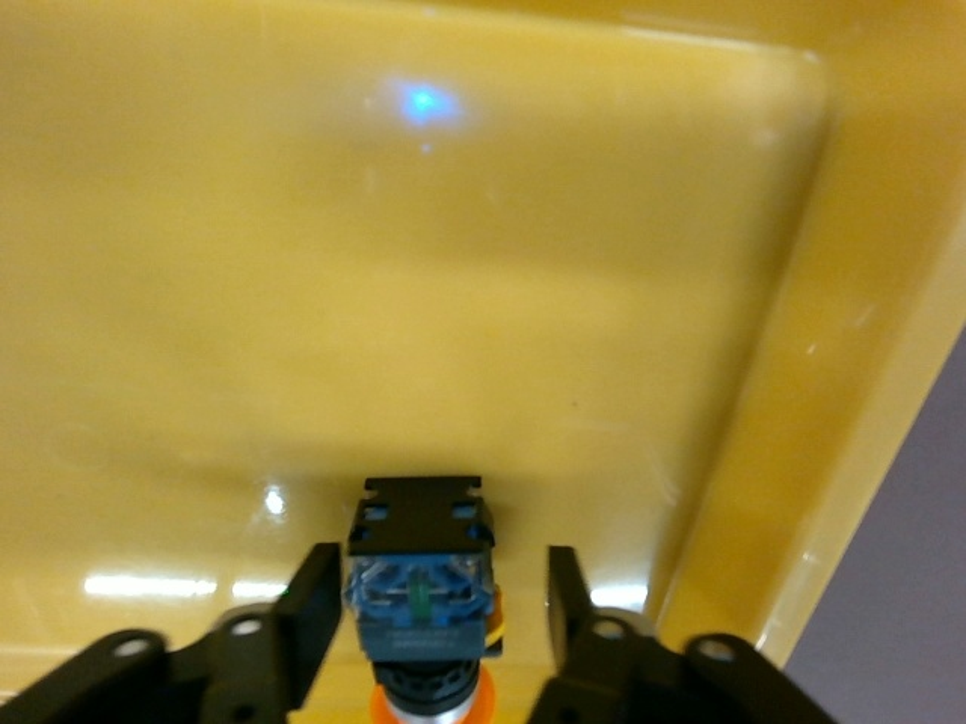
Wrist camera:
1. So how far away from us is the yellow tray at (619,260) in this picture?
About 0.136m.
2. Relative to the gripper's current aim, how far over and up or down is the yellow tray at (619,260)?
0.041m to the right, then 0.087m up.
